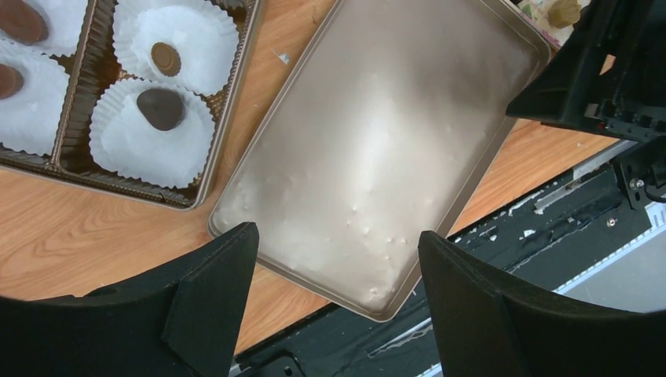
Q: To set a block down between the chocolate at [160, 108] and the metal lid at [377, 141] in the image, which side of the metal lid at [377, 141] should it go on, left or right?
A: left
Q: If you read the photo like a line of Hebrew text, does the brown box at [229, 110] come before or after the middle?
A: after
Q: If this photo were printed on thin paper and viewed through the back against a light, would the metal lid at [377, 141] appear to the left or right of the chocolate at [160, 108]?
A: left
